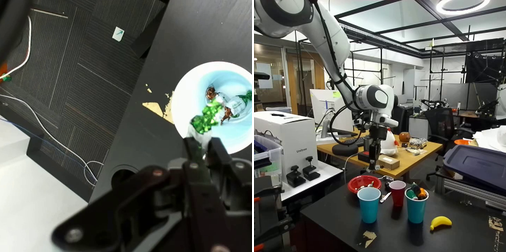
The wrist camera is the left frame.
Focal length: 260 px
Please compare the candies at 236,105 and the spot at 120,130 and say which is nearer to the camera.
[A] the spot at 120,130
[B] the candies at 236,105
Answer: B
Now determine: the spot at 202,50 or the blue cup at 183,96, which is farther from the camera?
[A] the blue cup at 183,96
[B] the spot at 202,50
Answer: B
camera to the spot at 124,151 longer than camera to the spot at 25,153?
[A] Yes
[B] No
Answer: B
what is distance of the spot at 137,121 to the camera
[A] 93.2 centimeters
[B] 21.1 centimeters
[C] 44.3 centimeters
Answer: C
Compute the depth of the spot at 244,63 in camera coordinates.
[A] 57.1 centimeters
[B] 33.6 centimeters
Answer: B
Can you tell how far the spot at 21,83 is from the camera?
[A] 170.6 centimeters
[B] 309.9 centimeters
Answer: A
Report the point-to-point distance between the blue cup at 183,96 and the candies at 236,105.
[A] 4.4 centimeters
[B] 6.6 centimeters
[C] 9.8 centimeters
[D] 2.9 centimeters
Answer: C
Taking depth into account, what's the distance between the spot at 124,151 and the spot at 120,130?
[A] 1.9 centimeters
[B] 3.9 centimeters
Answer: B
